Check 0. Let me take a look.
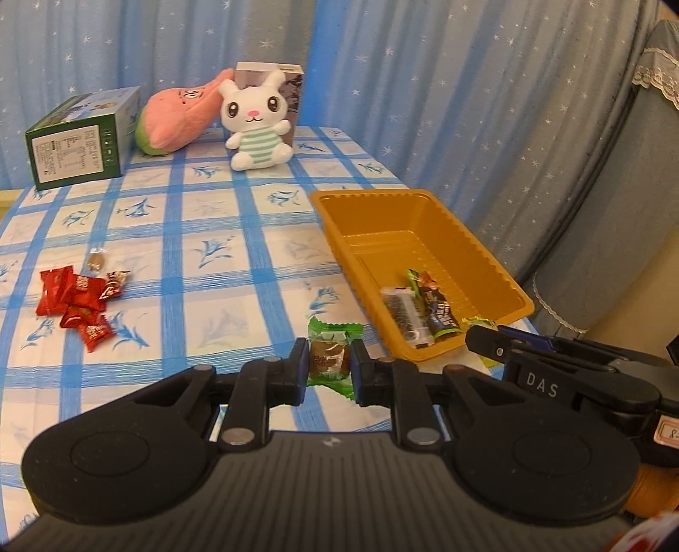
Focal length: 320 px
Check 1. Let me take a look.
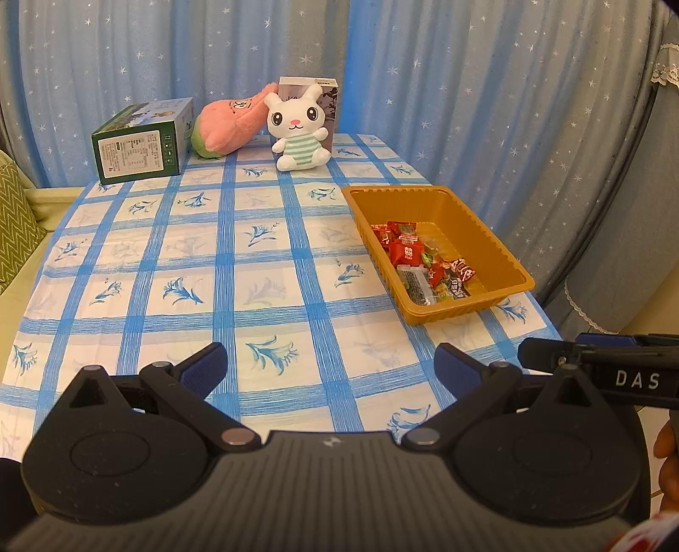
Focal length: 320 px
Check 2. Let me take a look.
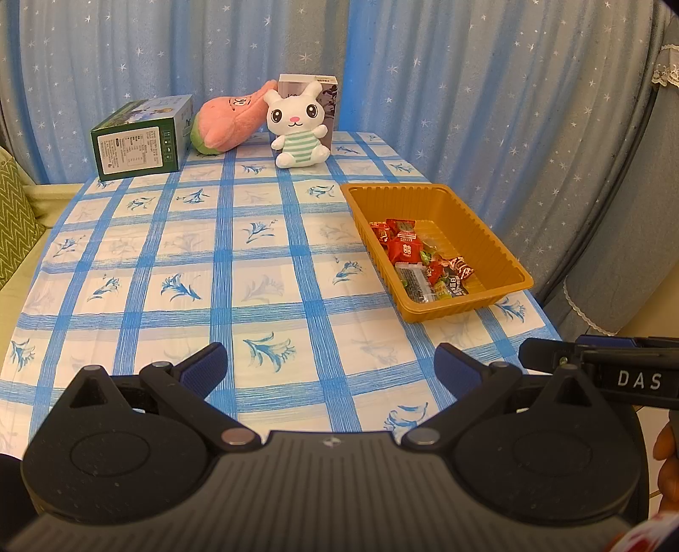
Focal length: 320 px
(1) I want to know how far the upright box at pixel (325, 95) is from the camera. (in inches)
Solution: around 25.3 inches
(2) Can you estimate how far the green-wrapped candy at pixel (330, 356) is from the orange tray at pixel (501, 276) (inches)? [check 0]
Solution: around 13.1 inches
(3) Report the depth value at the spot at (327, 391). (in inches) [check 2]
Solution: around 12.5 inches
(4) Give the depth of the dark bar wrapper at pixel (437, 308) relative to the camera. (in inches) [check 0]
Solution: around 14.7 inches
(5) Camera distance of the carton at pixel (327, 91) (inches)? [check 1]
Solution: around 25.0 inches
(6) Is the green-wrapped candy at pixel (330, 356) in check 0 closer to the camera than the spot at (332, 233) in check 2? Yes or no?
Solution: yes
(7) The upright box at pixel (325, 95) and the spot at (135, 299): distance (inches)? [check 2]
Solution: around 22.5 inches
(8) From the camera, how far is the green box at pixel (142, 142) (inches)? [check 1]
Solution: around 21.6 inches
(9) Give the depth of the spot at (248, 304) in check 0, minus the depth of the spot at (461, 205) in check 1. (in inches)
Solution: -6.6 inches
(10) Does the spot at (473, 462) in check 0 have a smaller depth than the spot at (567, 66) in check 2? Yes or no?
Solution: yes
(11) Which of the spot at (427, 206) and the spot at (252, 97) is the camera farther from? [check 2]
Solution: the spot at (252, 97)
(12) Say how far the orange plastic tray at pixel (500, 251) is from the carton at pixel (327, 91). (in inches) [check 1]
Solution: around 19.6 inches
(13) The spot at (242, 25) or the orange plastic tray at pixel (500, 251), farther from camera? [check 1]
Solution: the spot at (242, 25)
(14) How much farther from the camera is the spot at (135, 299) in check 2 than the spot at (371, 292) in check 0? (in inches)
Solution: 2.0 inches
